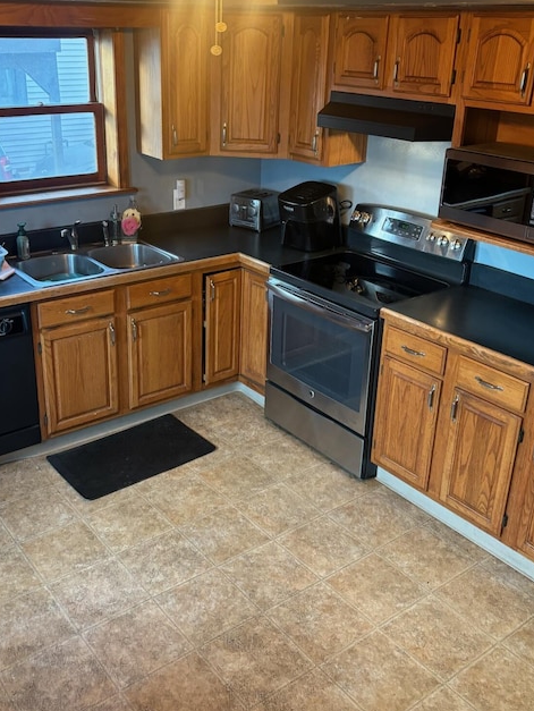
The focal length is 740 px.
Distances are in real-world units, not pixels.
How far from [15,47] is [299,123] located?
142cm

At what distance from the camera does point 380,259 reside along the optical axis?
12.4 feet

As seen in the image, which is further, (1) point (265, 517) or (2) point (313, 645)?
(1) point (265, 517)

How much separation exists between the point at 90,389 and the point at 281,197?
1381 millimetres

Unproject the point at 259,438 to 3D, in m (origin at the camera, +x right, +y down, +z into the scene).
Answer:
(-0.04, 0.43, 3.84)

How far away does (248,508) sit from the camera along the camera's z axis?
329 cm

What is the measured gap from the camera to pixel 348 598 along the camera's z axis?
2.84m

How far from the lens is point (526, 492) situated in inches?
111

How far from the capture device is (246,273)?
12.7 ft

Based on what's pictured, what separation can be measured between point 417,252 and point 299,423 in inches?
40.5

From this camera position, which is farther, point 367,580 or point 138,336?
point 138,336

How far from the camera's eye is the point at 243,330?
4031mm

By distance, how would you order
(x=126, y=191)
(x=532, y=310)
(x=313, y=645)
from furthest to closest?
(x=126, y=191) > (x=532, y=310) > (x=313, y=645)

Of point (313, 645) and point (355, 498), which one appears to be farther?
point (355, 498)

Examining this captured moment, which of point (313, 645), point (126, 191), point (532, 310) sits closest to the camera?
point (313, 645)

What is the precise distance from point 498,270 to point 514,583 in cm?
132

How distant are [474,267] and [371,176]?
0.77 m

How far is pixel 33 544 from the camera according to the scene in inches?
118

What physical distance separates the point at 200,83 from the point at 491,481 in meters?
2.37

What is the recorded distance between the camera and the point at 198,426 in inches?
154

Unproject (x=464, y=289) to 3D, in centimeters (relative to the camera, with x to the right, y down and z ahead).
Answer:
(90, -30, 342)

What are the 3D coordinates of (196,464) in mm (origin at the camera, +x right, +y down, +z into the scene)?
(-343, 526, 3590)

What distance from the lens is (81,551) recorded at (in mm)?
2980
